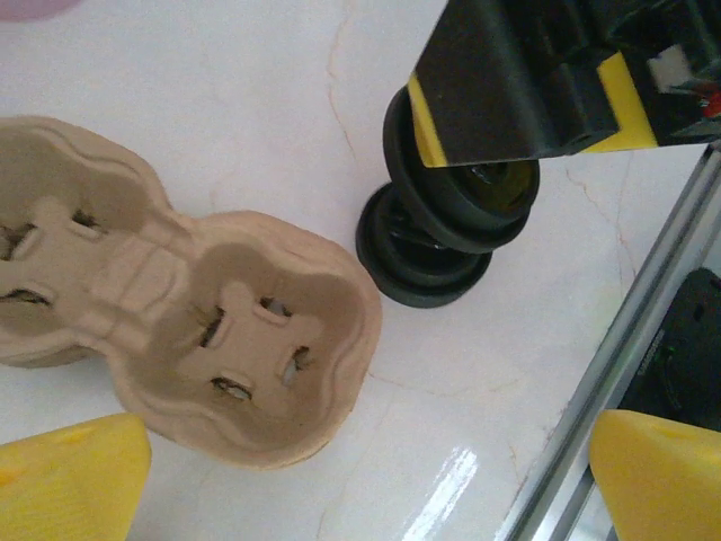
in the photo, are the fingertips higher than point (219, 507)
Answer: Yes.
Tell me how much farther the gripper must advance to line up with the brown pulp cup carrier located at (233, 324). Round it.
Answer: Looks like 13 centimeters.
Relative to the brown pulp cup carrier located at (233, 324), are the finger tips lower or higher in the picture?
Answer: The finger tips are lower in the picture.
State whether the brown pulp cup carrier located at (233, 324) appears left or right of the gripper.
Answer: I'm going with left.
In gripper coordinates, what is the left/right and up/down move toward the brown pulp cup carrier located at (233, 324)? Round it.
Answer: You'd move 7 centimeters left and 5 centimeters down.
